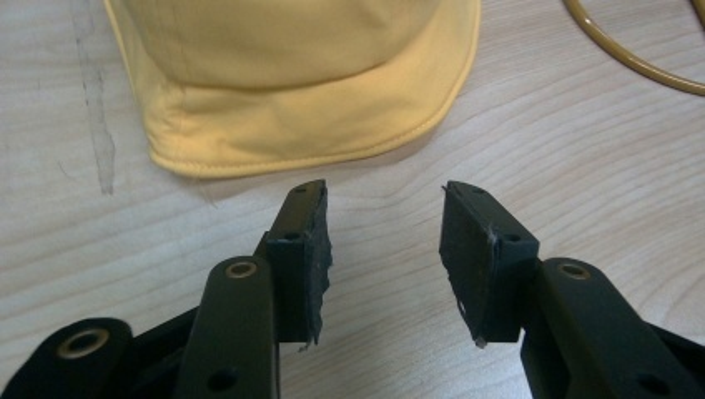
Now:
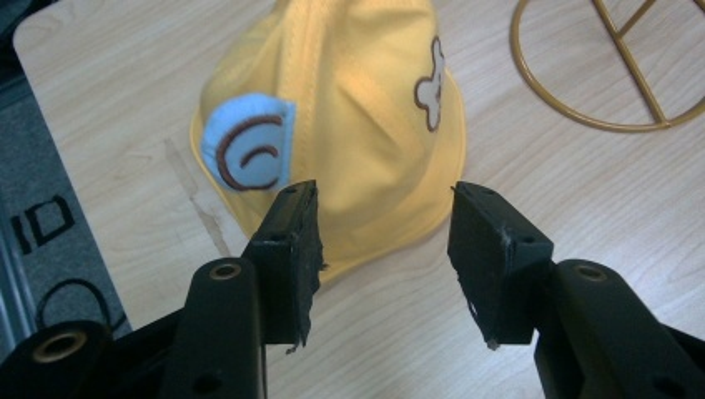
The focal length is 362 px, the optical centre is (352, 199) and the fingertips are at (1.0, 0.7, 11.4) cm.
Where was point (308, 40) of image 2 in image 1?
out of view
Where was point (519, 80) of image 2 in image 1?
[559, 6]
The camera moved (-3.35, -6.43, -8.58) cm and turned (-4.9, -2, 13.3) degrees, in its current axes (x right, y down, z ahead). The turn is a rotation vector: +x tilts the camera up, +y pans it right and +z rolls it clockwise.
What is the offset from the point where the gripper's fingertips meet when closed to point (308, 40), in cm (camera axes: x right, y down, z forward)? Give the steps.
Match in image 1: out of view, so can't triangulate
Depth ≈ 14.9 cm
Right of the camera = (x − centre x) × depth / focal length = (308 − 352) × 14.9 / 362 = -1.8 cm
Down from the camera = (y − centre y) × depth / focal length = (40 − 199) × 14.9 / 362 = -6.5 cm
From the fingertips = (right, down, depth) − fingertips = (-1.8, -6.5, 14.9) − (1.0, 0.7, 11.4) = (-2.8, -7.2, 3.5) cm
Is that point where the fingertips would close? no
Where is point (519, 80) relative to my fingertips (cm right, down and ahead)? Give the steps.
Match in image 1: (559, 6)
Lens distortion: small
Corrected for the turn = (559, 6) rotated by (4.9, 2, -13.3) degrees = (531, -88)
Parallax in y = -88 − 80 = -168 px
Pixels from centre = -88 − 199 = -287 px
Depth = (focal length × move down − pixels from centre × move ahead) / parallax = (362 × (-6.43) − (-287) × (-8.58)) / (-168) = (-2327.66 − 2462.46) / (-168) = -4790.12 / (-168) = 28.5 cm
Right of the camera = (x − centre x) × depth / focal length = (519 − 352) × 28.5 / 362 = 13.1 cm
Down from the camera = (y − centre y) × depth / focal length = (80 − 199) × 28.5 / 362 = -9.4 cm
From the fingertips = (right, down, depth) − fingertips = (13.1, -9.4, 28.5) − (1.0, 0.7, 11.4) = (12.1, -10.1, 17.1) cm
Is that point where the fingertips would close? no
